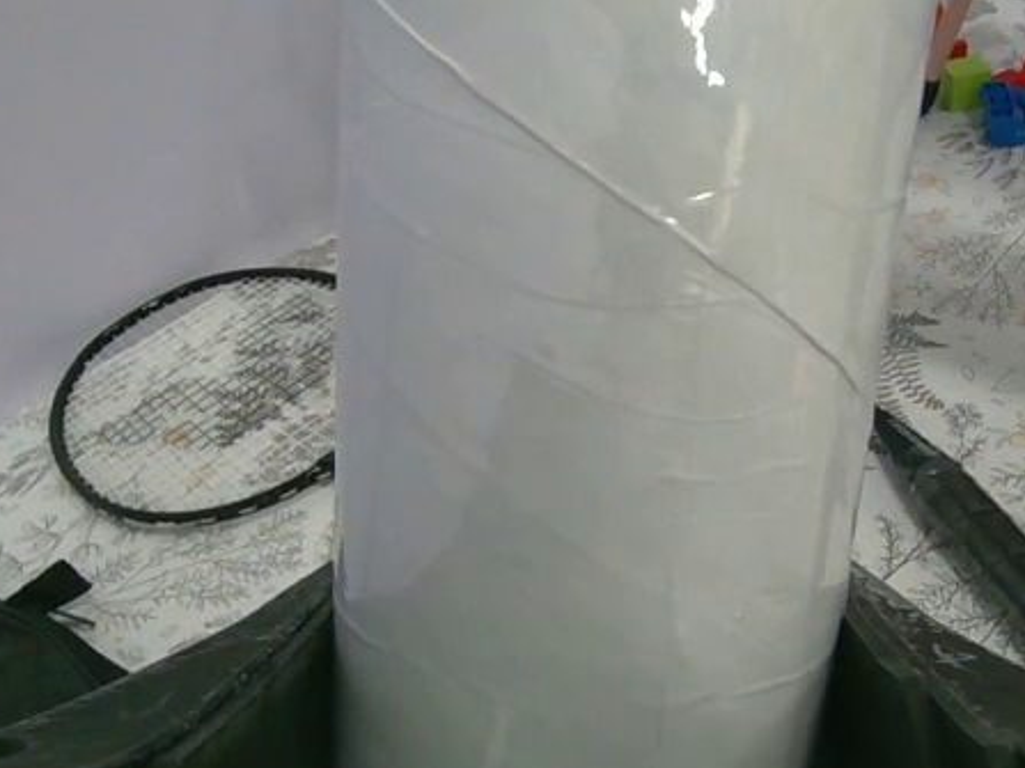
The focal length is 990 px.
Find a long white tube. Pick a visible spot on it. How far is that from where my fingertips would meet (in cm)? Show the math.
Where the fingertips would meet: at (595, 570), depth ~ 14.9 cm
Long white tube: at (636, 46), depth ~ 7.8 cm
Forward = object depth - fingertip depth = 7.8 - 14.9 = -7.1 cm
Right of the fingertips ~ 0.4 cm
Down from the fingertips ~ -5.0 cm
Total distance = sqrt(forward**2 + right**2 + down**2) = sqrt((-7.1)**2 + 0.4**2 + (-5.0)**2) = 8.7 cm
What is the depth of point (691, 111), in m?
0.079
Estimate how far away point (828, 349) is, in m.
0.090
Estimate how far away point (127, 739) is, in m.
0.075
